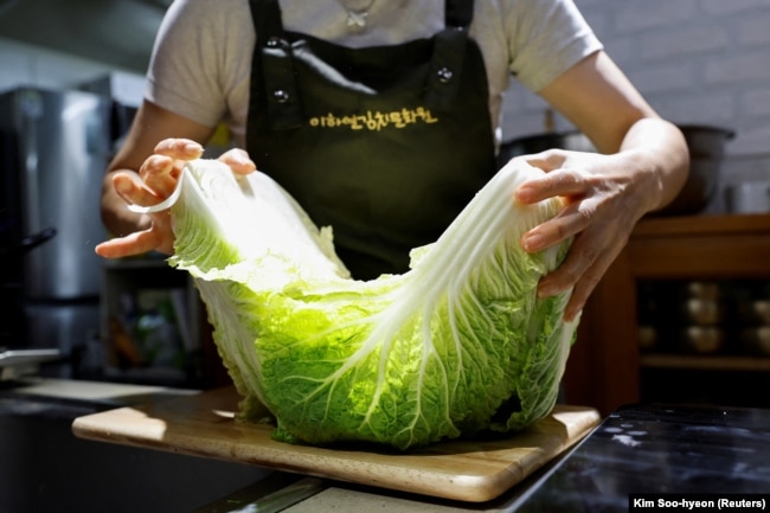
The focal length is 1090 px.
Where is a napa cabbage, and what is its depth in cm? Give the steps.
Location: (374, 326)
Endpoints: (172, 262), (566, 358)
Apparent span = sqrt((566 - 172)**2 + (358 - 262)**2) = 406 px
True span ~ 29.0 cm
Depth = focal length * true span / apparent span = 1090 * 29.0 / 406 = 77.9 cm
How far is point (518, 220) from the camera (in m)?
0.763
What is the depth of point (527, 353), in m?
0.798
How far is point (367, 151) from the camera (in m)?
1.080
